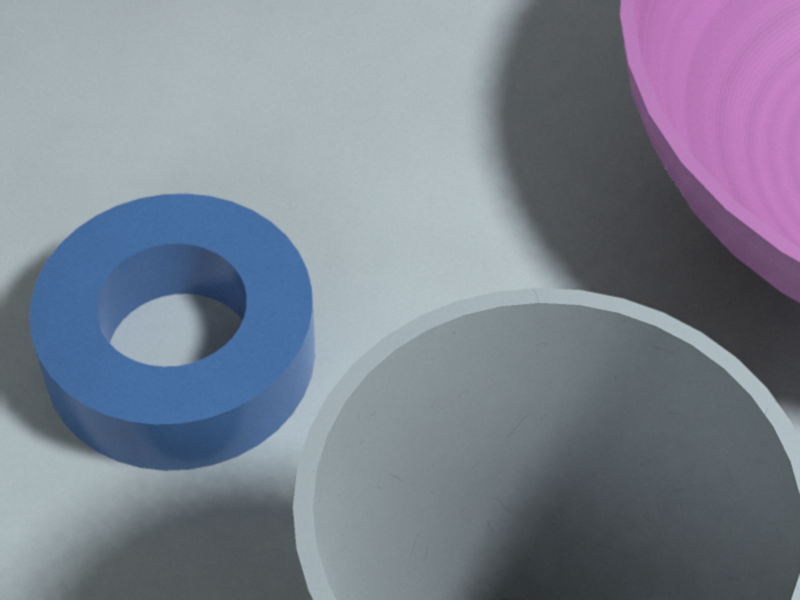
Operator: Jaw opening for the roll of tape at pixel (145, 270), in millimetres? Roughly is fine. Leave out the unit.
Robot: 58
